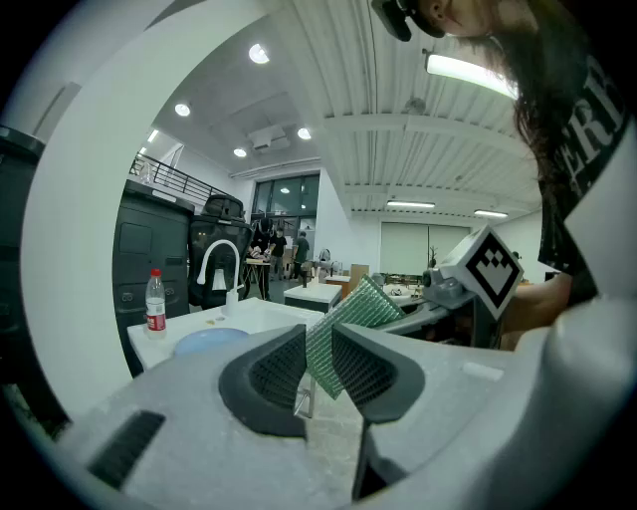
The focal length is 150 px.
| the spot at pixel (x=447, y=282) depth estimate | 0.13 m |
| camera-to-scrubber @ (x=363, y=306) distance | 0.16 m |
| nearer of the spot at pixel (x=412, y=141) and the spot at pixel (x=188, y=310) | the spot at pixel (x=188, y=310) |
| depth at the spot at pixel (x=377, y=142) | 1.94 m |
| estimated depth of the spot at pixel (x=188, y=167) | 4.14 m |
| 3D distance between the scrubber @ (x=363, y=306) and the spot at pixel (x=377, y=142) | 2.66 m |
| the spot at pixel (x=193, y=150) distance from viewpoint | 4.00 m |
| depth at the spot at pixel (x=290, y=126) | 4.03 m |
